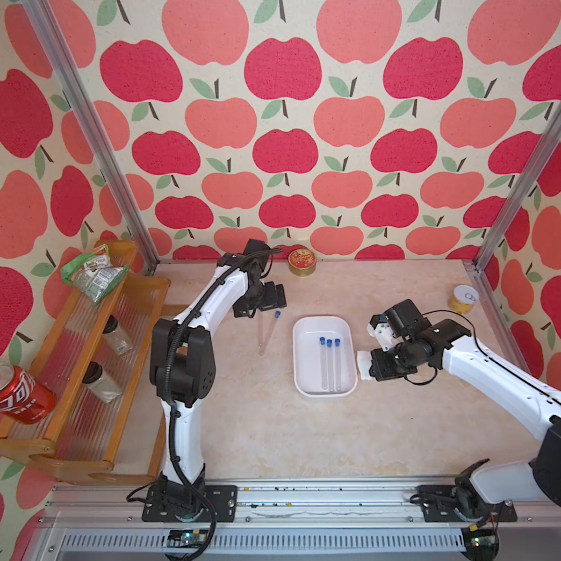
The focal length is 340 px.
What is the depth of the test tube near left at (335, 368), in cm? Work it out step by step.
Actual size ≈ 12.2 cm
Edge pixels: (335, 347), (335, 389)
Size in the image = 389 - 347 = 42 px
Distance from the camera = focal length × actual size / size in the image = 340 × 12.2 / 42 = 98.8 cm
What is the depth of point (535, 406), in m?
0.458
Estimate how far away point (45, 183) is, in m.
0.735
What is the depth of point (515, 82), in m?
0.829
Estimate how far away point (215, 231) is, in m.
1.174
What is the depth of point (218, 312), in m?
0.608
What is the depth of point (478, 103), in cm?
86.9
